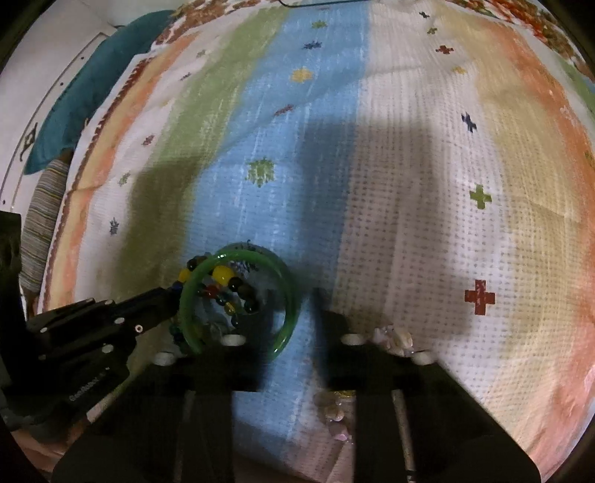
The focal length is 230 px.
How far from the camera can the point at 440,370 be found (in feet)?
0.198

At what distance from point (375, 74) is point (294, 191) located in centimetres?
12.2

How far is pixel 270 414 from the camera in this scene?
109mm

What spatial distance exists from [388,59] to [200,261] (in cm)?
23.1

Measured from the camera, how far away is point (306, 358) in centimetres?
11.2

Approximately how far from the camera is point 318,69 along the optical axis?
16.2cm

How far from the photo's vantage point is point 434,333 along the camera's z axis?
3.69 inches

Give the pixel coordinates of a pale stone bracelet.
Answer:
[394, 340]

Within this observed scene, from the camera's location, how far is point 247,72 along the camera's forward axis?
189 mm

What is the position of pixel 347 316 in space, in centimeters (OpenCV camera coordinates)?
(2.6, 3.7, 11.1)

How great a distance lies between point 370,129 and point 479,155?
0.075 metres

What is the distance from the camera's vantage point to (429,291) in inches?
3.93

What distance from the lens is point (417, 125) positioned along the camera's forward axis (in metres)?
0.118

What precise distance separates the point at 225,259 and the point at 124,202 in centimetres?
16.8

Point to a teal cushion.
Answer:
(74,100)

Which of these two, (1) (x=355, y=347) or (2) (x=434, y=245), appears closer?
(1) (x=355, y=347)

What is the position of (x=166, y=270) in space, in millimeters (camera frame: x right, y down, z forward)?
(-102, 21, 156)

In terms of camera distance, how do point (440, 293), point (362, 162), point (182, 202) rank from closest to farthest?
point (440, 293), point (362, 162), point (182, 202)

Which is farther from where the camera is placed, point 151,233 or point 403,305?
point 151,233
